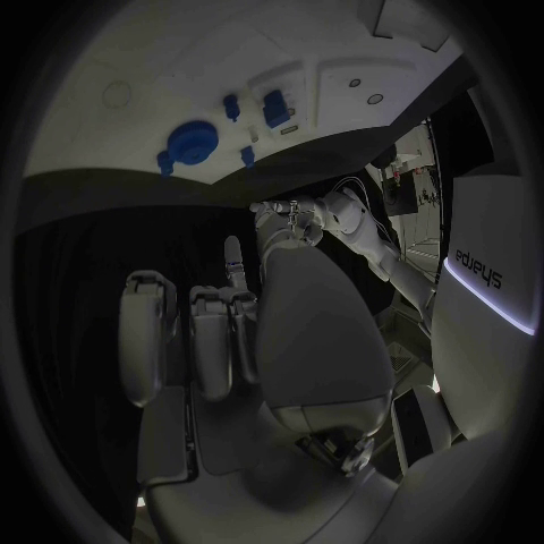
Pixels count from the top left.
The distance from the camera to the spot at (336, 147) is 28.6 cm.
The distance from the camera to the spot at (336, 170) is 49.3 cm.
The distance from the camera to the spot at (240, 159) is 25.1 cm.
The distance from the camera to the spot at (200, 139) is 13.4 cm.
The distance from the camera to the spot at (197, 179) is 26.0 cm.
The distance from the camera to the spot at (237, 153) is 22.5 cm.
